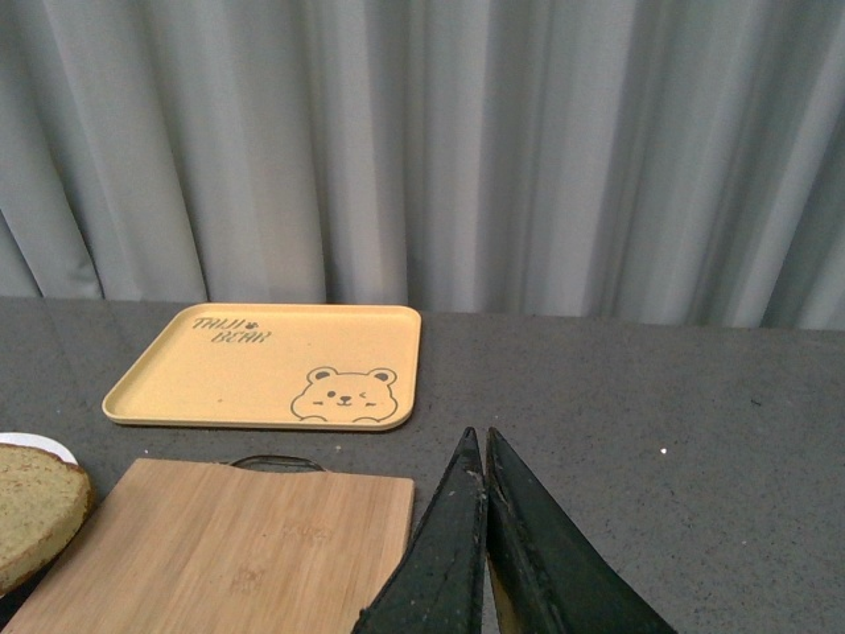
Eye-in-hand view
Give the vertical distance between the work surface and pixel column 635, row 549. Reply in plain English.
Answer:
It's 0.0 centimeters up.
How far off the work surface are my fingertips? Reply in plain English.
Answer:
I'd estimate 26.6 centimeters.
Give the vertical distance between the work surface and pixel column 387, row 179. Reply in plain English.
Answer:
It's 17.5 centimeters up.
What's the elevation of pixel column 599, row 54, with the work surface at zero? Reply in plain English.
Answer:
Its height is 30.9 centimeters.
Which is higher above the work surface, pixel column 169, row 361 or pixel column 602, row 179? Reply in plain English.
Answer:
It's pixel column 602, row 179.
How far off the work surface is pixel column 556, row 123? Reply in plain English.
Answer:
Its height is 23.6 centimeters.
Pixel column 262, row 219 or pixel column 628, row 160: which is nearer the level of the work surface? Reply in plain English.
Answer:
Pixel column 262, row 219 is lower.
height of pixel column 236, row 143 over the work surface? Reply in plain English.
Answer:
It's 22.1 centimeters up.
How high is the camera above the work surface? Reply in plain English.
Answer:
It's 33.5 centimeters up.
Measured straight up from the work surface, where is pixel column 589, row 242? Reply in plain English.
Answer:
Its height is 10.2 centimeters.
